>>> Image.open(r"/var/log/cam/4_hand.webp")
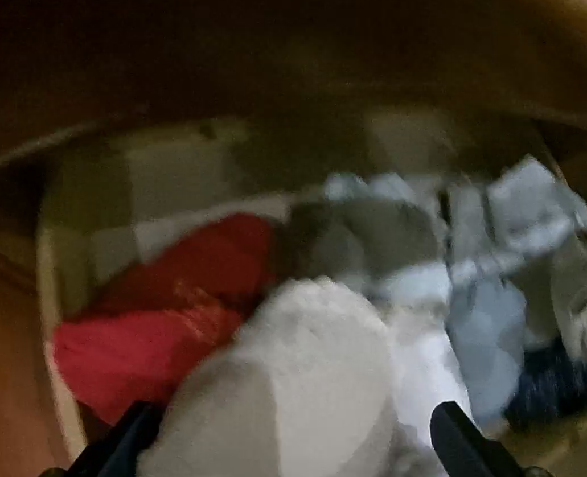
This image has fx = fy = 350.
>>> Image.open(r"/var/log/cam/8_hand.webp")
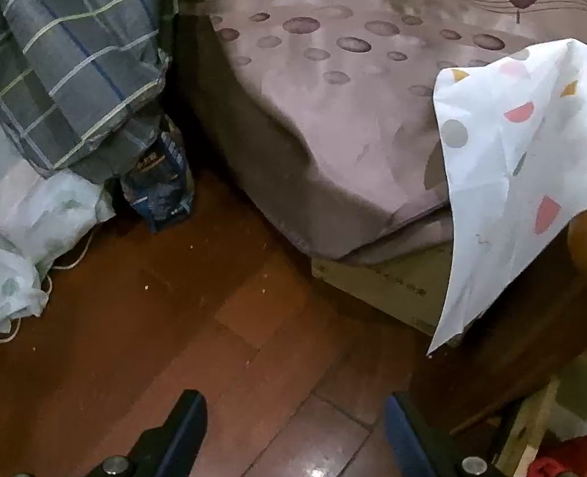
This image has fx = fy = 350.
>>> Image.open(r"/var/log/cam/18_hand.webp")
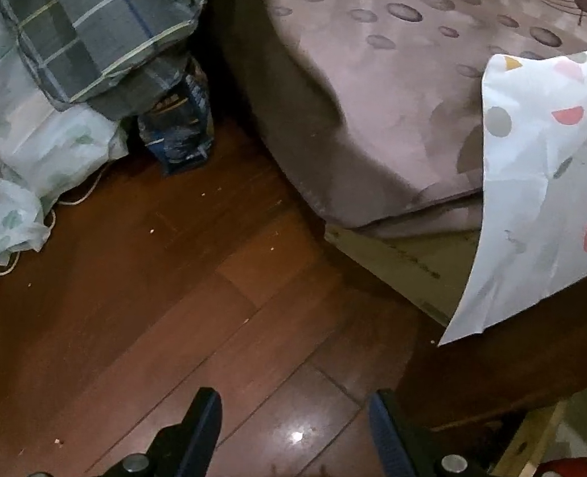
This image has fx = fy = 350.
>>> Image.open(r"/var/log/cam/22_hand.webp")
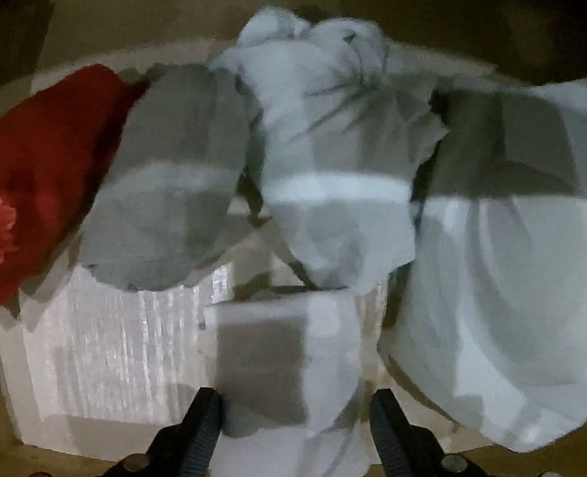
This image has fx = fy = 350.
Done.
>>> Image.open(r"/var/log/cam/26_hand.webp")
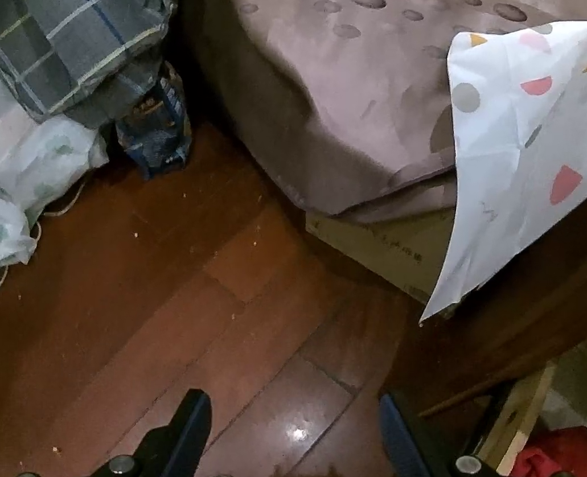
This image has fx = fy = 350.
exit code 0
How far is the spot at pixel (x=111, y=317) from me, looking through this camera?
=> around 59.1 cm
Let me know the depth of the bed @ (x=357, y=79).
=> around 43.9 cm
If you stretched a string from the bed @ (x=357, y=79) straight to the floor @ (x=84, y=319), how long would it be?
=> around 63.9 cm
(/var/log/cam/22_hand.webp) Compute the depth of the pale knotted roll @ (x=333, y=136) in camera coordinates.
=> around 11.8 cm
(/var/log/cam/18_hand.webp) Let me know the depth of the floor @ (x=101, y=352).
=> around 56.1 cm
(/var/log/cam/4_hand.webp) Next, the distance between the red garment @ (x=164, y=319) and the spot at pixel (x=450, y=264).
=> around 18.5 cm
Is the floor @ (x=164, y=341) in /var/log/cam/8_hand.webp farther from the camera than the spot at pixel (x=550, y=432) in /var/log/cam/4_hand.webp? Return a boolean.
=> true
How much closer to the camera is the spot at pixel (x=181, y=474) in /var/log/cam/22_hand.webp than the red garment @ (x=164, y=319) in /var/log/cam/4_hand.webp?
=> 7.0 cm
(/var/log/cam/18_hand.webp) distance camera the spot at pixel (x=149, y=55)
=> around 52.8 cm
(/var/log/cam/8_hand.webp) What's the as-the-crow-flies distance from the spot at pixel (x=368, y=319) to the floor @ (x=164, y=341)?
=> around 40.0 cm
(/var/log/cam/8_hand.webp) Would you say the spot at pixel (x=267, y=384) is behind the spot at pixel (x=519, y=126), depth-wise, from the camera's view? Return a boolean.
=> true
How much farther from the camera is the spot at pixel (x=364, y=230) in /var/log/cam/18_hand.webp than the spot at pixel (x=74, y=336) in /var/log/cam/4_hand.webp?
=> 40.9 cm
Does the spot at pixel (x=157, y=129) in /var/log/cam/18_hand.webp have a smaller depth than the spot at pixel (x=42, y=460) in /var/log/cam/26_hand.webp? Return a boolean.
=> false
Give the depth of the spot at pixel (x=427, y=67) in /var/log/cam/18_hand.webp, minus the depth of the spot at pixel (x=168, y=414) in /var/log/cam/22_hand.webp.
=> 25.1 cm
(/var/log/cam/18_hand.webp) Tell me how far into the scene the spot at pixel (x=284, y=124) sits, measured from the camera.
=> around 63.7 cm
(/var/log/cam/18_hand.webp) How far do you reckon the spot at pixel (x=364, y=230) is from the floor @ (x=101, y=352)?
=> around 51.8 cm
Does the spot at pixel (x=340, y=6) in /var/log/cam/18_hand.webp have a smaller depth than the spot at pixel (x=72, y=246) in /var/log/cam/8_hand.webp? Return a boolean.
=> true
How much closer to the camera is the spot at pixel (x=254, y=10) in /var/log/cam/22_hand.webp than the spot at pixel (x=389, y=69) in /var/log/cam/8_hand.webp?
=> 29.1 cm
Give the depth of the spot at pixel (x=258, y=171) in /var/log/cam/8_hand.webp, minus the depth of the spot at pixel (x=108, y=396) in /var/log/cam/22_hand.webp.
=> 53.7 cm
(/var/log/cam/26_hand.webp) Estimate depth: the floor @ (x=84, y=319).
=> around 59.1 cm
